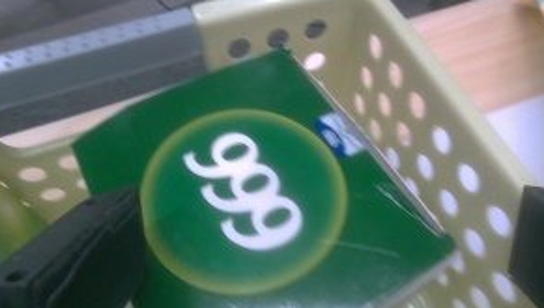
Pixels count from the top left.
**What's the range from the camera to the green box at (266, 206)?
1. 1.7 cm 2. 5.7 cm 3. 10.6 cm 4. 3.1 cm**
3. 10.6 cm

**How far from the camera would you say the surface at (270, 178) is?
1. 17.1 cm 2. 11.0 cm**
2. 11.0 cm

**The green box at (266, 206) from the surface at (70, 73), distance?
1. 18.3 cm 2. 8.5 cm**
2. 8.5 cm

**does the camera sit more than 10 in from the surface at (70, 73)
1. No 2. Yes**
1. No

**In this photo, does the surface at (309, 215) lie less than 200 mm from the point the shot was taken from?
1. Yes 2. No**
1. Yes

